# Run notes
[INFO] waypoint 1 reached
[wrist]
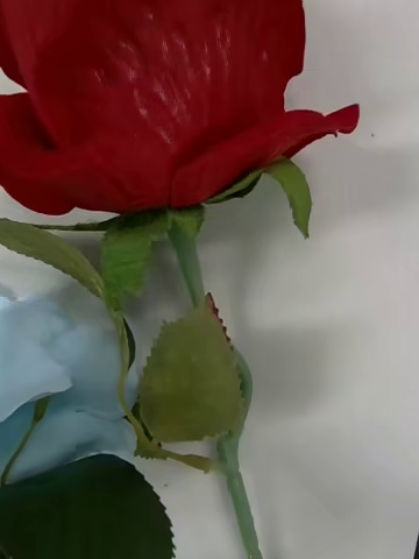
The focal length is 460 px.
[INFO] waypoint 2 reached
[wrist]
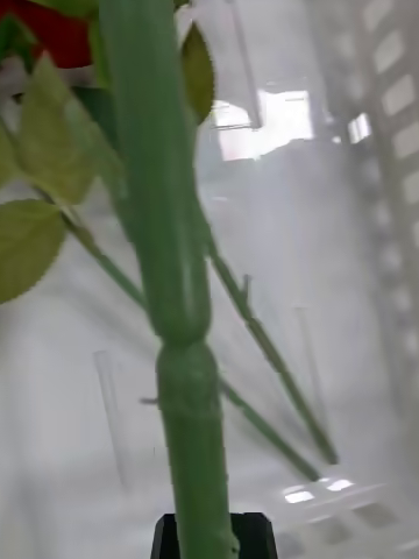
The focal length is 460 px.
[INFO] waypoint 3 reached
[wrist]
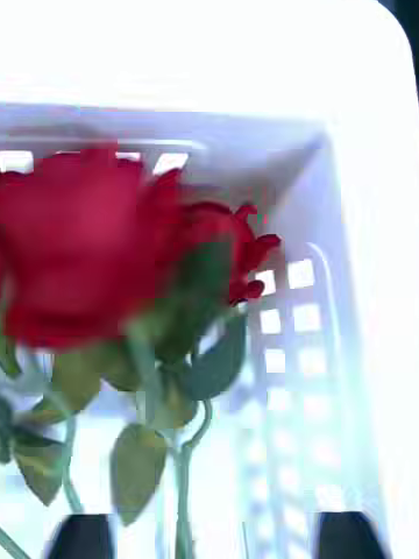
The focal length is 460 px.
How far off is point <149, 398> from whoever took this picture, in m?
About 0.248 metres.
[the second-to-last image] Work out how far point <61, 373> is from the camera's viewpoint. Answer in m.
About 0.226 metres.
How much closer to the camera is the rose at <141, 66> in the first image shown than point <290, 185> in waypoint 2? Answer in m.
0.170 metres.
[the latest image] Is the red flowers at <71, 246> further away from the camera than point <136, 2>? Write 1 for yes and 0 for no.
0
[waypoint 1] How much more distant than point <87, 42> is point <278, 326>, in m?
About 0.058 metres.
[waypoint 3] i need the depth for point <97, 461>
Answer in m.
About 0.267 metres.
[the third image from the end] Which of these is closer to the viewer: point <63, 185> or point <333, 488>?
Point <63, 185>.
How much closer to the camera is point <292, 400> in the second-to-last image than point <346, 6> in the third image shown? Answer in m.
0.140 metres.
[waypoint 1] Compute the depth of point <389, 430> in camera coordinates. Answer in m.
About 0.141 metres.
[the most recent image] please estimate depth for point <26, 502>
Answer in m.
About 0.250 metres.
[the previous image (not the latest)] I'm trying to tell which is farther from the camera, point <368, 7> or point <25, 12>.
Point <368, 7>.
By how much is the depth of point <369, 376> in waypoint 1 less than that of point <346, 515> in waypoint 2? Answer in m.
0.093 metres.
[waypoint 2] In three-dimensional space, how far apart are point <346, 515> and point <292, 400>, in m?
About 0.065 metres.
